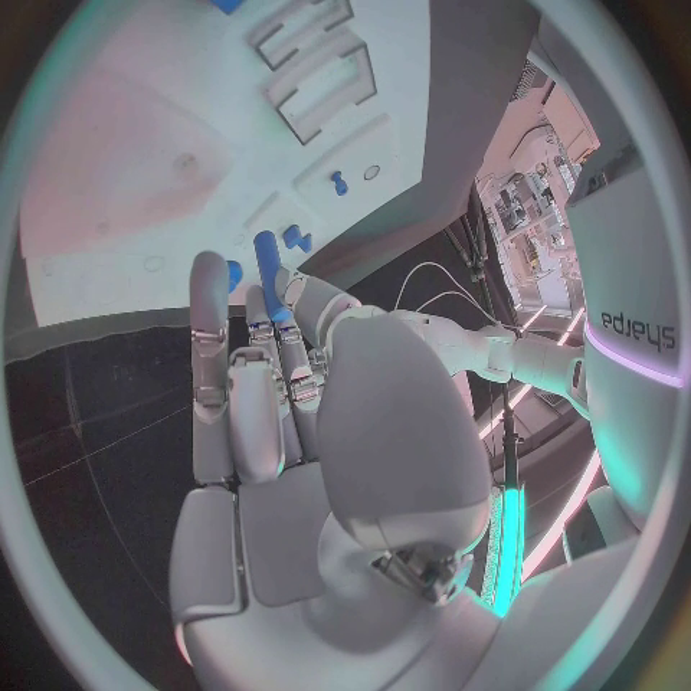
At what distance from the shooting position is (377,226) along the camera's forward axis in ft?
1.209

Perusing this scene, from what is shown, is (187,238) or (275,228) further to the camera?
(275,228)

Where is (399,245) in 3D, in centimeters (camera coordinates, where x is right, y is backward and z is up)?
(18.7, -55.7, 24.7)

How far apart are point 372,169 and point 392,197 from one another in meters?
0.103

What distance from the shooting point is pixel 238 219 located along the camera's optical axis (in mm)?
176

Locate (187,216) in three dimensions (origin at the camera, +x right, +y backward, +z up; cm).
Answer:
(-13.8, -13.1, 9.4)

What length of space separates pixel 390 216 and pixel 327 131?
254mm

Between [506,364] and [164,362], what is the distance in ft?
3.495

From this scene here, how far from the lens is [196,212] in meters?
0.134

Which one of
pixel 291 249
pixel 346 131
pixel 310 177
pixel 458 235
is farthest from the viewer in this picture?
pixel 458 235

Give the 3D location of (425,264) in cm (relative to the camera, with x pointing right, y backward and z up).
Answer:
(32.3, -66.2, 24.1)

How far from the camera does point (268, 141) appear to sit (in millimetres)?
117

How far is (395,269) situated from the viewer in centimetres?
70.2

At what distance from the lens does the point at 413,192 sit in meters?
0.292

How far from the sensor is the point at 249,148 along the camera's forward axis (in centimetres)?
11.3

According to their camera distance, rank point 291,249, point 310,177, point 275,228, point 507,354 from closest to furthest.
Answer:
point 310,177, point 275,228, point 291,249, point 507,354

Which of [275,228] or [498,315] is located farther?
[498,315]

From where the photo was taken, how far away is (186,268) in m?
0.185

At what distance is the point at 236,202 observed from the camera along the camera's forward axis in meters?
0.154

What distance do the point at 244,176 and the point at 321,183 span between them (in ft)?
0.285

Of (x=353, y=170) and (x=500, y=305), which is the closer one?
(x=353, y=170)

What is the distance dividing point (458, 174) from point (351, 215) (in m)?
0.238

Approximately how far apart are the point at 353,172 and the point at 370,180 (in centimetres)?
3.8
